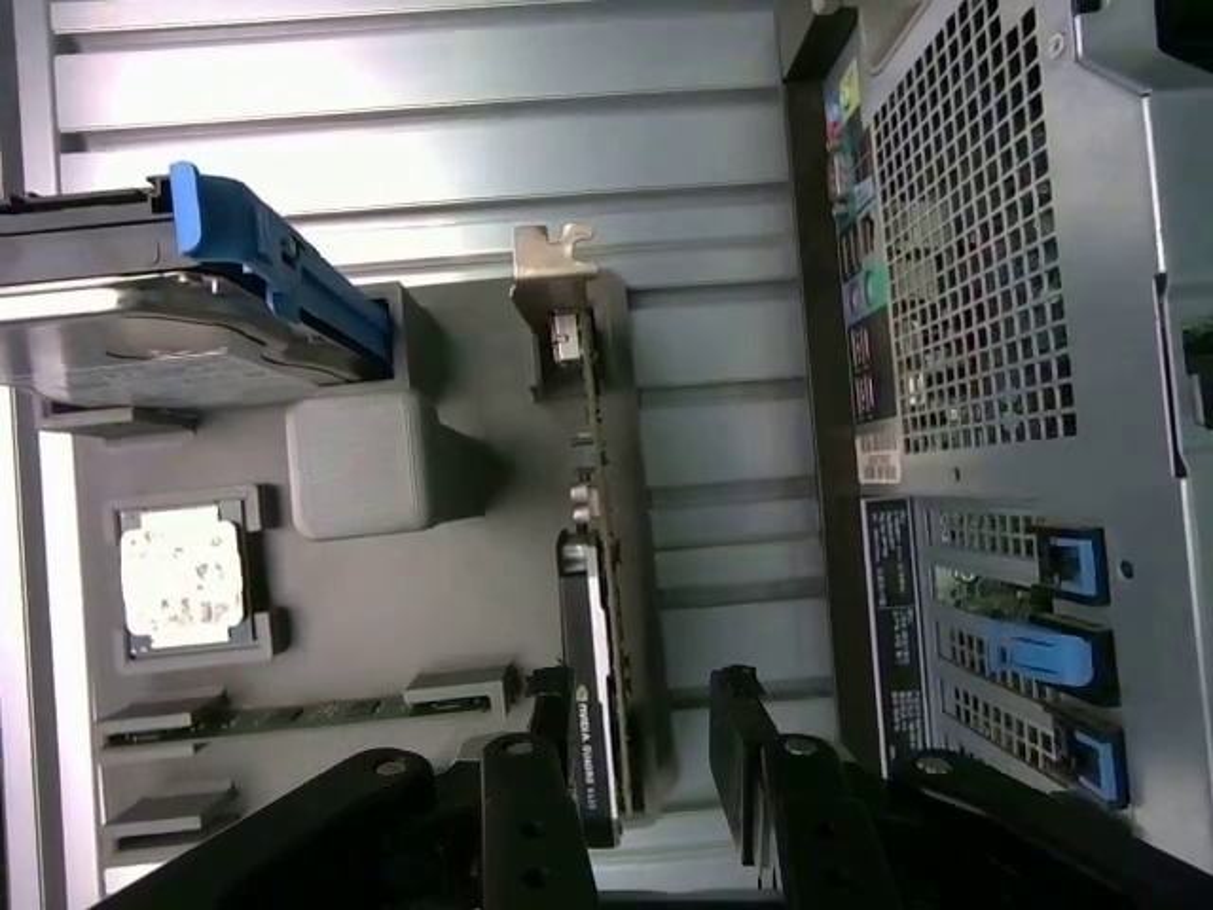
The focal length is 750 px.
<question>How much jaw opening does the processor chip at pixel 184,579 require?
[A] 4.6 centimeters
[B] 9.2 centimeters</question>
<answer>[A]</answer>
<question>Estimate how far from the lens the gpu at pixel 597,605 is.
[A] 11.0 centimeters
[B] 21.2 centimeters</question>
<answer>[B]</answer>
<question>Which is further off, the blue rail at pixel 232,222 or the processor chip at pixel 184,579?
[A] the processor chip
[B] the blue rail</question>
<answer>[A]</answer>
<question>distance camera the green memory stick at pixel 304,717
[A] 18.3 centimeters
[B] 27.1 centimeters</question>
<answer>[B]</answer>
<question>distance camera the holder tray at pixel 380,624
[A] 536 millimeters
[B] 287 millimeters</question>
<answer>[B]</answer>
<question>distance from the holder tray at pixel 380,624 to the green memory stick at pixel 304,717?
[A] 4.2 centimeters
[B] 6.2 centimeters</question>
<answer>[A]</answer>
